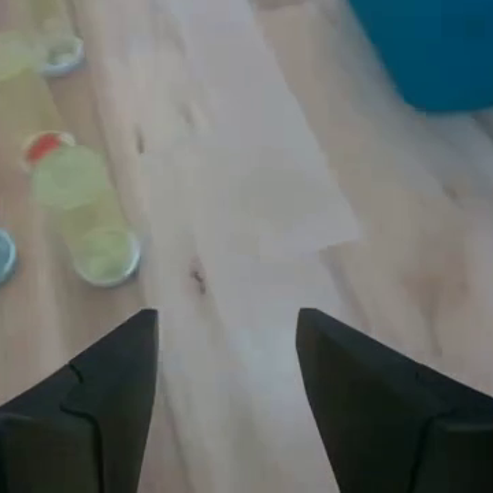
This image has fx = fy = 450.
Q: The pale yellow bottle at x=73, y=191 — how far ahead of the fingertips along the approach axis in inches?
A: 1.4
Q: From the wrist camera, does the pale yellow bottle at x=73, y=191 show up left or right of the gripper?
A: left
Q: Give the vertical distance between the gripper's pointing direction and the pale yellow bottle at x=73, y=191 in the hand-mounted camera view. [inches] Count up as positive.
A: 1.0
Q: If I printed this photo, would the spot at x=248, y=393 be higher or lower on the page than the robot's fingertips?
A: lower
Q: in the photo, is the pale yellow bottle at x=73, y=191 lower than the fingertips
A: no
